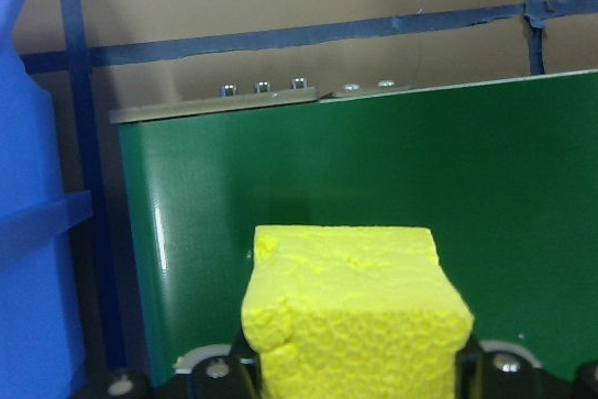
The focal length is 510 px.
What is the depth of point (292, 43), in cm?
26.4
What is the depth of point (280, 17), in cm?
26.3
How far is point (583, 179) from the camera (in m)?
0.207
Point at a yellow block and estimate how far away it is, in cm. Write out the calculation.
Location: (354, 313)
Edge pixels: (242, 312), (469, 312)
Span in pixels = 469 - 242 = 227 px
Actual span ~ 5.5 cm
Depth = focal length * actual span / span in pixels = 510 * 5.5 / 227 = 12.4 cm
